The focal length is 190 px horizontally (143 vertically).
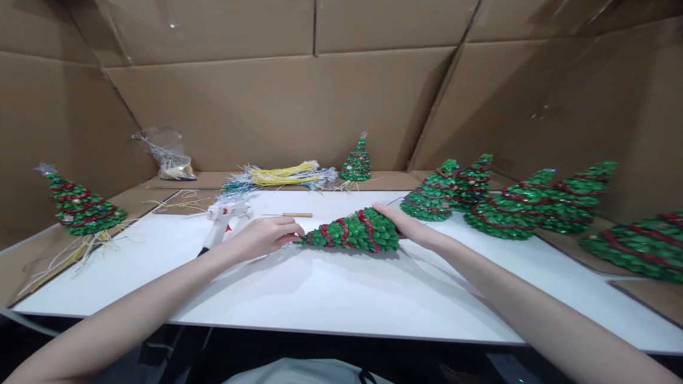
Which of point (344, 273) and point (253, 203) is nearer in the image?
point (344, 273)

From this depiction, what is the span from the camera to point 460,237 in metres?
0.441

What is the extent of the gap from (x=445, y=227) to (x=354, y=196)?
0.213 m

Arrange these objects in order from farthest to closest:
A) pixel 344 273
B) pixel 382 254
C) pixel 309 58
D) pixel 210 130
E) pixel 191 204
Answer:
pixel 210 130 > pixel 309 58 > pixel 191 204 > pixel 382 254 > pixel 344 273

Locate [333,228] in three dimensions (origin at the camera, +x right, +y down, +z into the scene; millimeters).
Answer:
(-17, 84, 328)

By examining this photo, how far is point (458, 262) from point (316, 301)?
0.202 m

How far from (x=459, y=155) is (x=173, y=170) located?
96.7cm

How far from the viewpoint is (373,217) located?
325 millimetres

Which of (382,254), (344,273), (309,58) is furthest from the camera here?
(309,58)

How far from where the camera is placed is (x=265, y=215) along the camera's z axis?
0.431 meters

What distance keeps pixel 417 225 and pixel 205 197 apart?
511 mm

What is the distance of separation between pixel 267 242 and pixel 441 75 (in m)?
0.688

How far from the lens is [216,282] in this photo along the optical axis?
25.1 cm

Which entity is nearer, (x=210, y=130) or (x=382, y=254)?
(x=382, y=254)

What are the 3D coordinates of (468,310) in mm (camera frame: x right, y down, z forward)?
(155, 203, 298)

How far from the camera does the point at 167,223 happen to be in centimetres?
33.1

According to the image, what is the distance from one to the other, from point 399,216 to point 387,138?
474 mm

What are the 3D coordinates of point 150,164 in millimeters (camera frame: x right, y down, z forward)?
(-702, -138, 529)

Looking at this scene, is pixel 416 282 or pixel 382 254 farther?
pixel 382 254

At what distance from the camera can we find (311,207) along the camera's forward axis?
0.477 metres

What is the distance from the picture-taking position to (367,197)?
557 mm

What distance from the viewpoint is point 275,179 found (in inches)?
21.00

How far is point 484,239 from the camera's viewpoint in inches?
17.55
